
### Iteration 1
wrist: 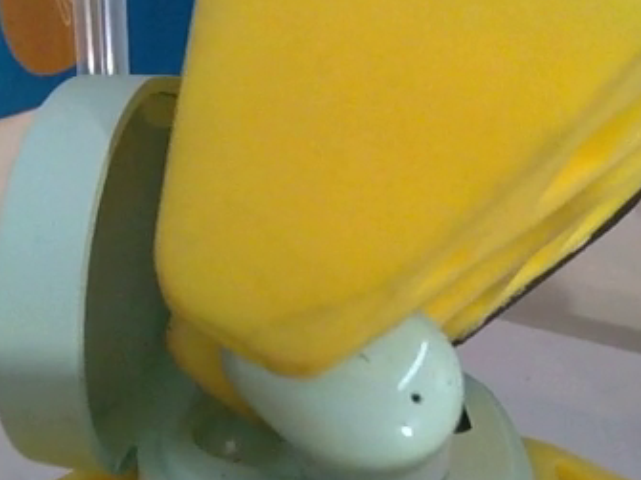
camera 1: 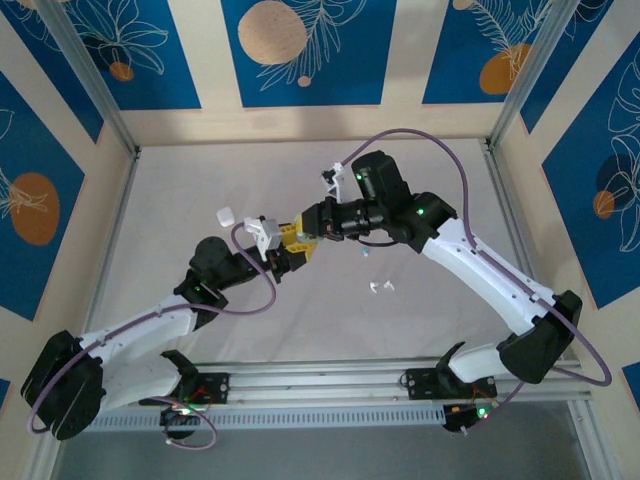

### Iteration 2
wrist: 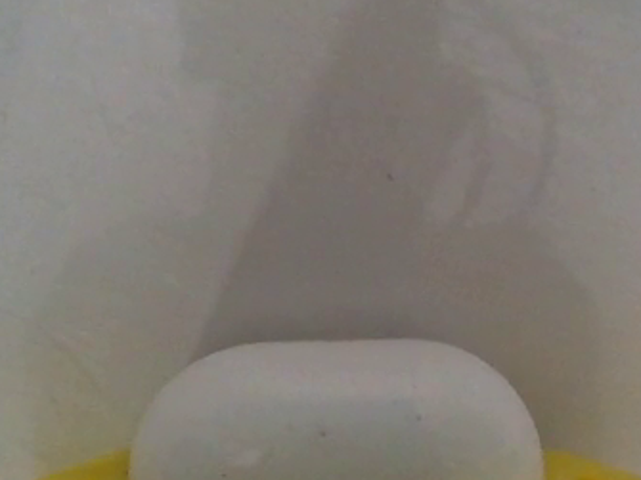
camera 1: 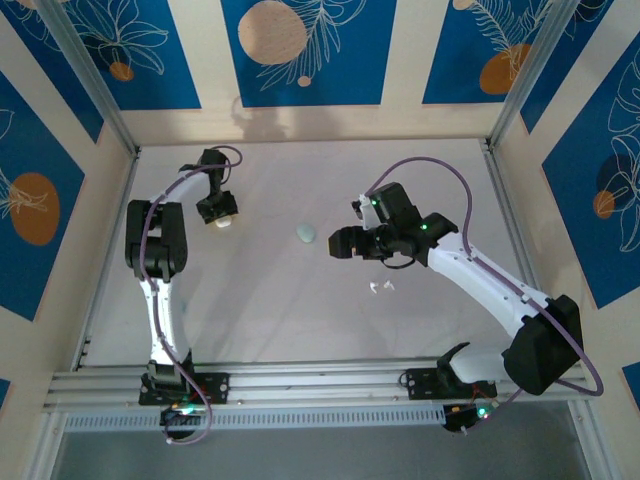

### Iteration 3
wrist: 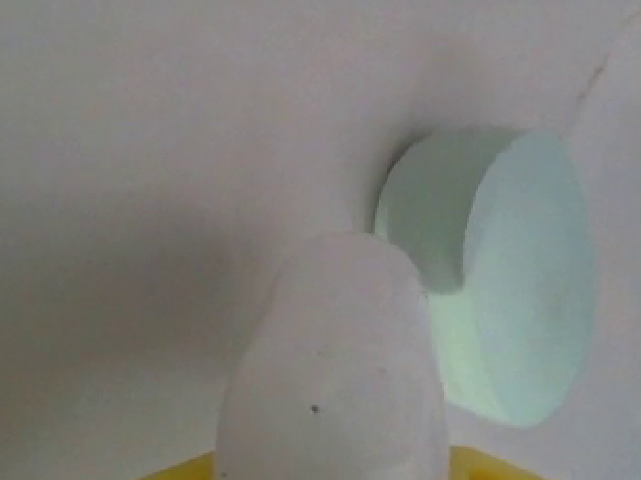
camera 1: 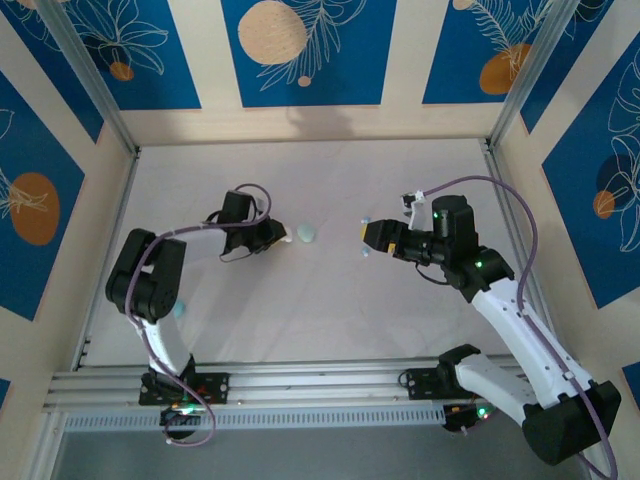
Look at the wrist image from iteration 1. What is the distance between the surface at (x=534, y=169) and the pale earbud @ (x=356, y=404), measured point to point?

0.9 inches

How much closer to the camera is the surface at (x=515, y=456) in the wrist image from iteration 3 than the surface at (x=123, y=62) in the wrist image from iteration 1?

25.9 inches

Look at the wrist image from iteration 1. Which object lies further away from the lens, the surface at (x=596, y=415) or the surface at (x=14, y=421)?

The surface at (x=596, y=415)

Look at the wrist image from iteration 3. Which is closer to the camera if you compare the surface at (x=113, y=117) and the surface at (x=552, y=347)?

The surface at (x=113, y=117)

